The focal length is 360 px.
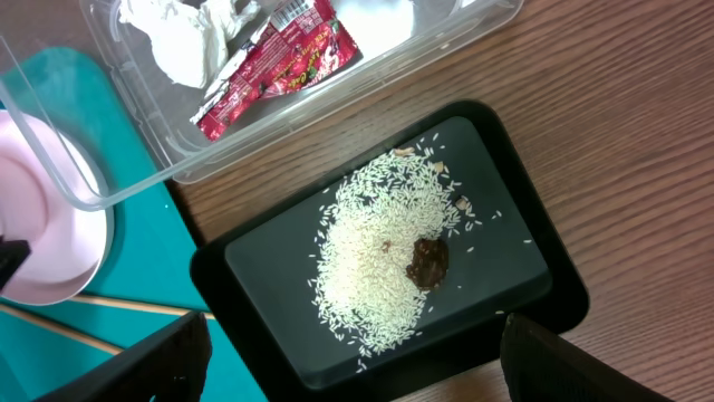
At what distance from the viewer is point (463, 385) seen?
32.5 cm

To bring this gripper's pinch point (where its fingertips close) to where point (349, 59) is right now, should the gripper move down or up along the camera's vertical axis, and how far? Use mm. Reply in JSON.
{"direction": "up", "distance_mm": 138}

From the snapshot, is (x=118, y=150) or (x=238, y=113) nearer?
(x=238, y=113)

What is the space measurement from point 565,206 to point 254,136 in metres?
0.259

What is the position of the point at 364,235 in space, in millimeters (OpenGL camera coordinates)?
(9, -30, -310)

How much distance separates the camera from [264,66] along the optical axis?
0.892 ft

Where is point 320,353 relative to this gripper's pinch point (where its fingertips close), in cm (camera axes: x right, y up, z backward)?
(-3.1, -11.0, -24.6)

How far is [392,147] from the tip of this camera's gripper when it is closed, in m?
0.216

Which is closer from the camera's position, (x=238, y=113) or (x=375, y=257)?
(x=238, y=113)

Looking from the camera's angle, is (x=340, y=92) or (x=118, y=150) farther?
(x=118, y=150)

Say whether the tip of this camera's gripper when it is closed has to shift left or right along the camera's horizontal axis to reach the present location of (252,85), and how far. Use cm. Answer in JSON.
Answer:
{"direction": "left", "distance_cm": 7.6}

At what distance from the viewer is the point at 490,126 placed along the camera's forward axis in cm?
27.0

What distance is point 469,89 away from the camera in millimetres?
280

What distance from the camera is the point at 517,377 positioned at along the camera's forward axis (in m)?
0.086

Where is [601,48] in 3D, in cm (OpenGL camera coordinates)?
(18.1, 11.0, -26.1)

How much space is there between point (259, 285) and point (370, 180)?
5.66 inches

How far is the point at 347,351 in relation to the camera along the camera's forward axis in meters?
0.336

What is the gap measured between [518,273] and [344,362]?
0.579 ft

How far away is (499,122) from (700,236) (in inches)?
7.35

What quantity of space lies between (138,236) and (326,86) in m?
0.231

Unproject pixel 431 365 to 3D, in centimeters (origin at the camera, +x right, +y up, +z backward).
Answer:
(6.8, -14.6, -31.8)

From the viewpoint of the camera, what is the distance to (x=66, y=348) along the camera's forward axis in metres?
0.385

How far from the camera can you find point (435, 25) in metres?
0.269

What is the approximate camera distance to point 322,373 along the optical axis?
13.57 inches

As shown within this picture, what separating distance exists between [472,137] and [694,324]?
0.760 ft
